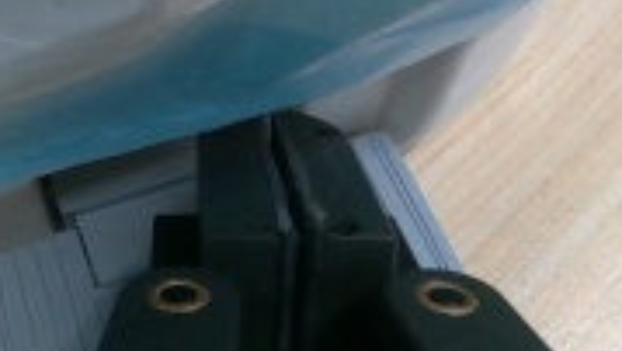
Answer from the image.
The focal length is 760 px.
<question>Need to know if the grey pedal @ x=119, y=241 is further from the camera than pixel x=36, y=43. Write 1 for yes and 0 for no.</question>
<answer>1</answer>
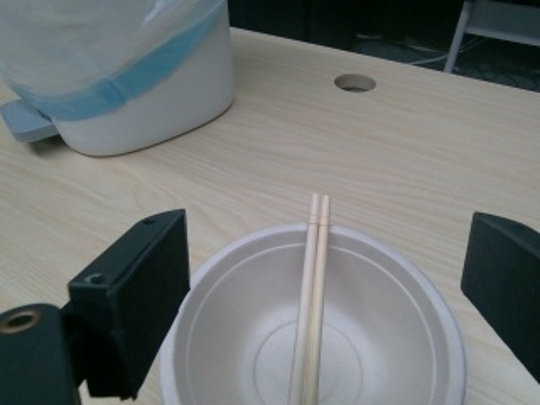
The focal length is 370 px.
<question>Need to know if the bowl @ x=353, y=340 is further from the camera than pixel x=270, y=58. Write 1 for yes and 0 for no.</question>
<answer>0</answer>
